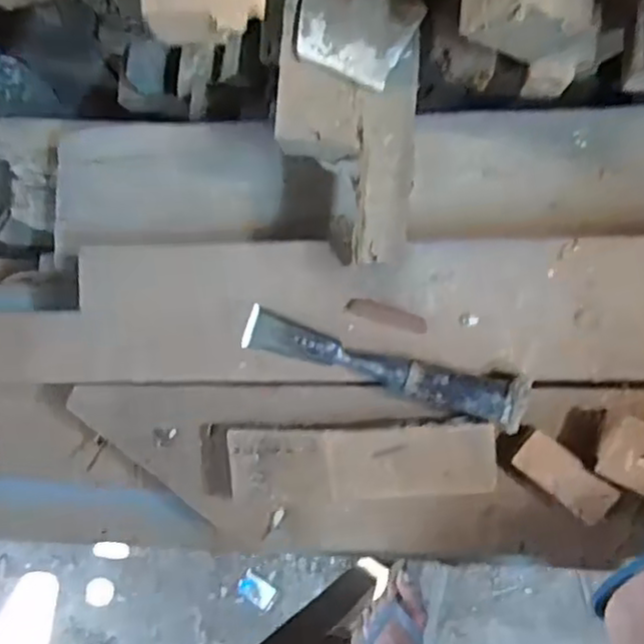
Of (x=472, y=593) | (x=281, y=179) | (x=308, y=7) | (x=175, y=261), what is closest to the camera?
(x=308, y=7)

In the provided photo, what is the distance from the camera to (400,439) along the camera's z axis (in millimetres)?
550

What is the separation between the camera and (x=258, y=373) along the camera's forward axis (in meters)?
0.610

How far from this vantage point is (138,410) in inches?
24.70

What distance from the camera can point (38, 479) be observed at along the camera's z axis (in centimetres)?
77.6

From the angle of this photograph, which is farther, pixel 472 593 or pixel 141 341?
pixel 472 593

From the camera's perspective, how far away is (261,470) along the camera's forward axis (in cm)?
57.9

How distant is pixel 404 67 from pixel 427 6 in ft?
0.161

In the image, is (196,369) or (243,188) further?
(243,188)

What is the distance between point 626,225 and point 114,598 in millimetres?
1785

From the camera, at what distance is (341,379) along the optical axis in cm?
58.8

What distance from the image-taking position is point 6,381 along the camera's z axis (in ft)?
2.409

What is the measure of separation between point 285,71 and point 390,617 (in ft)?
2.829

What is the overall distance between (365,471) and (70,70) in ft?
2.919

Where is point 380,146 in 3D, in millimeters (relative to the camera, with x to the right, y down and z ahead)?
(45, -133, 532)

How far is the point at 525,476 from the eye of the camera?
56.9 cm

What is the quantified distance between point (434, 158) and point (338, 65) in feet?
0.652

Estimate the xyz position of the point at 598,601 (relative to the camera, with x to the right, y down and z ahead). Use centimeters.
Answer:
(24.8, 25.0, 59.5)

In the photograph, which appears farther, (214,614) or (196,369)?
(214,614)

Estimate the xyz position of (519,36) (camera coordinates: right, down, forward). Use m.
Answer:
(0.127, -0.183, 0.446)

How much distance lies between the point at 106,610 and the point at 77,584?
11.1cm

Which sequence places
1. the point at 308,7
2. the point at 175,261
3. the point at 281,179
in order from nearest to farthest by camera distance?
the point at 308,7, the point at 175,261, the point at 281,179

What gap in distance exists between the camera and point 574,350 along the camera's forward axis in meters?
0.569
